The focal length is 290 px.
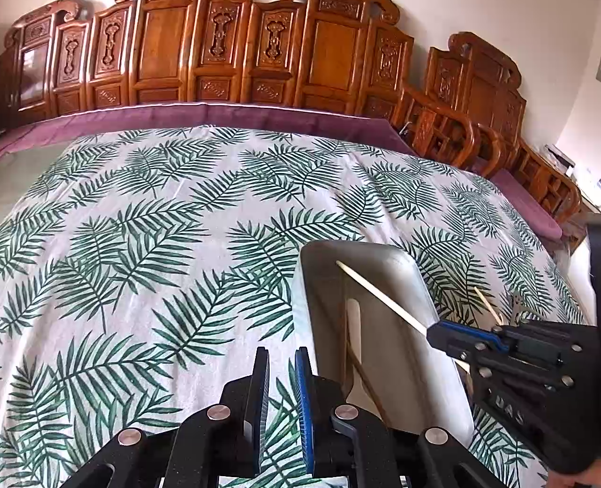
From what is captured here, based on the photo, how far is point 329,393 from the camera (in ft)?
0.288

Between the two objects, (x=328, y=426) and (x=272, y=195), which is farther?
(x=272, y=195)

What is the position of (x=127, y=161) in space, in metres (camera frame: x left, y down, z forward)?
(0.291, -0.151, 0.423)

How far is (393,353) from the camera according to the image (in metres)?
0.255

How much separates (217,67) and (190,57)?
0.123m

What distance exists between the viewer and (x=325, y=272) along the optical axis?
294mm

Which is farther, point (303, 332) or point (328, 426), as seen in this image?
point (303, 332)

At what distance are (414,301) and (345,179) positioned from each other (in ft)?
0.904

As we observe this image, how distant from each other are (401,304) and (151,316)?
249mm

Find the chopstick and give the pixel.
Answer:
(377,293)

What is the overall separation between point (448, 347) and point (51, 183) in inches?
23.01

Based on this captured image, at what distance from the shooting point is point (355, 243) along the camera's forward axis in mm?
283

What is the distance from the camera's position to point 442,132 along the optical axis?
86.8 cm

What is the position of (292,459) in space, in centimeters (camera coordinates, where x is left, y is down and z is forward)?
(0.4, 15.8, 17.1)

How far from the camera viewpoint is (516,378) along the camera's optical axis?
0.109 metres

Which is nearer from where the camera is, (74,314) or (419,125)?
(74,314)

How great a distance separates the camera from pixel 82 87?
883 mm

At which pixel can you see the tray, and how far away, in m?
(405, 257), 0.282 m

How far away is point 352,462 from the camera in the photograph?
5.8 centimetres
